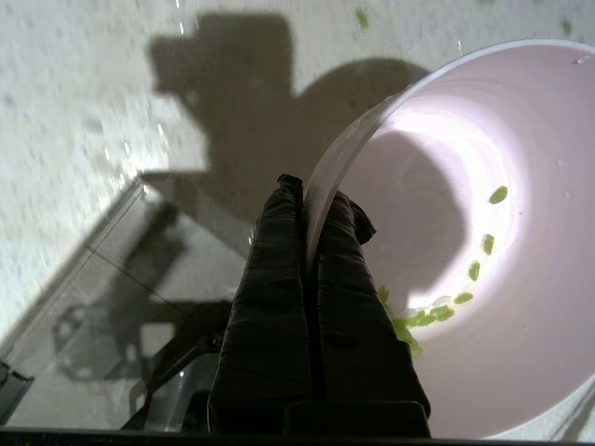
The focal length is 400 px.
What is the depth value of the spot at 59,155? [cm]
19.3
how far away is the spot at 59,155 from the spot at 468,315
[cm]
20.5
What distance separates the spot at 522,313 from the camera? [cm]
17.0
